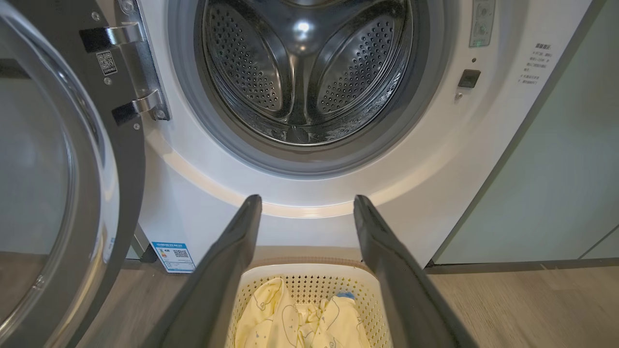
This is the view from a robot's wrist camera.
### Is the distance from the camera to the blue sticker near [172, 256] smaller than the distance from the camera to the surface at [124, 44]? Reply YES or NO.
NO

### If you stretched a string from the grey gasket near [309, 164] straight to the washing machine door near [58, 183], how long would it be? A rough figure will do. Don't use digits.
twenty-eight centimetres

### Estimate the depth separation of the basket near [309, 283] relative to the washing machine door near [58, 183]. A rough figure will do. Don't use digits.
twenty-six centimetres

### Compute the depth of the grey gasket near [309, 164] in camera coordinates. A rough figure will do. Don't use digits.
thirty-seven centimetres

### distance camera the wood floor near [532, 309]
A rough figure will do. Don't use digits.
fifty-four centimetres

### How far is the surface at [72, 18] away from the blue sticker near [172, 256]? A rough figure will do. Don't use digits.
forty-five centimetres

### whether the surface at [506, 183] is farther from the viewer than the surface at [463, 83]
Reply YES or NO.
YES

